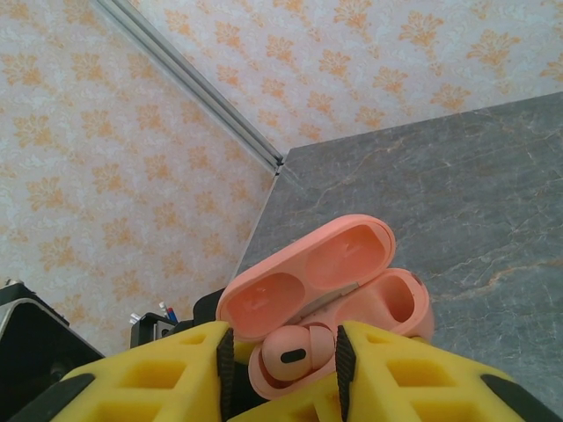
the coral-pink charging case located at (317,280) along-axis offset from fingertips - 2.0 centimetres.
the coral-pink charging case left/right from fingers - Right by 1.0 centimetres.
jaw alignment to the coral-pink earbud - Right by 0.3 centimetres and down by 1.1 centimetres.
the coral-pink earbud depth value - 10.2 centimetres.
